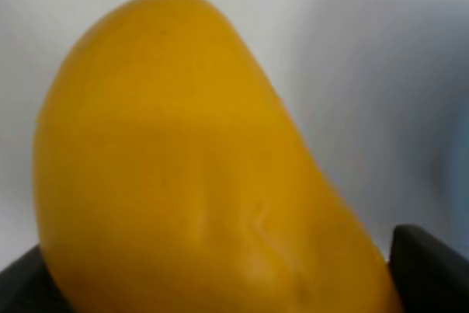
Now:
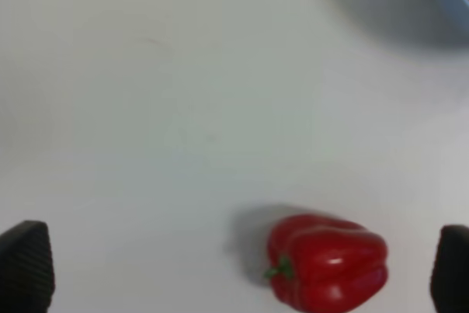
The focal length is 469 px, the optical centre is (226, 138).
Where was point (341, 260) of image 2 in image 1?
out of view
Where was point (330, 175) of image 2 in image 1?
out of view
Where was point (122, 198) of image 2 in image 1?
out of view
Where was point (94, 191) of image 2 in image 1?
out of view
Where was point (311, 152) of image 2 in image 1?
out of view
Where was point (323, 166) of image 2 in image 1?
out of view
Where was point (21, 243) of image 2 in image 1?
on the gripper
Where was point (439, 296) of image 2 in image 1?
on the gripper
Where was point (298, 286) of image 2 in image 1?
out of view
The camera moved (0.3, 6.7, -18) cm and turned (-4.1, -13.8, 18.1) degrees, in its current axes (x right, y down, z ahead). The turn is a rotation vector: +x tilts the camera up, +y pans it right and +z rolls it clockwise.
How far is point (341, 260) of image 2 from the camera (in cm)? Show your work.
Same point in image 1: out of view, so can't triangulate
Depth by eye ≈ 32.5 cm
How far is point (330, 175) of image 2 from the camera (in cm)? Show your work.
Same point in image 1: out of view, so can't triangulate
Depth by eye ≈ 38.3 cm
